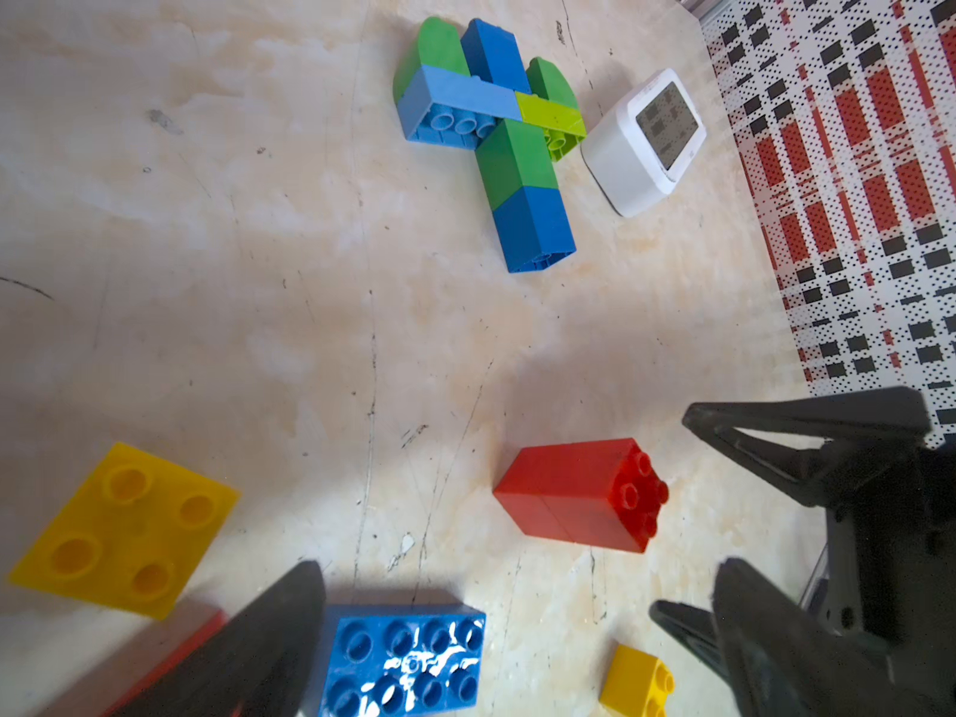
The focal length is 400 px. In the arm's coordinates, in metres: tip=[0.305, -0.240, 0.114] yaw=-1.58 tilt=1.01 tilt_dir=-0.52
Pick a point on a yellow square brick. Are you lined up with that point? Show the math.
Yellow square brick: at (120, 551)
Where the gripper would land, going straight down: (370, 554)
Error right in the image ~ -0.076 m
Error up in the image ~ 0.006 m
Image right, in the arm's axes = (cos(yaw), sin(yaw)) = (cos(-1.58), sin(-1.58)) = (-0.009, -1.000)
Image up, in the arm's axes = (-sin(yaw), cos(yaw)) = (1.000, -0.009)
Move = error right * image right + error up * image up = -0.076 * (-0.009, -1.000) + 0.006 * (1.000, -0.009) = (0.007, 0.076) m
Target = tip + move = (0.305, -0.240) + (0.007, 0.076) = (0.312, -0.164) m
Distance to move = sqrt(0.007**2 + 0.076**2) = 0.076 m
Lined up (within 0.02 m)? 0.076 >= 0.02, so no
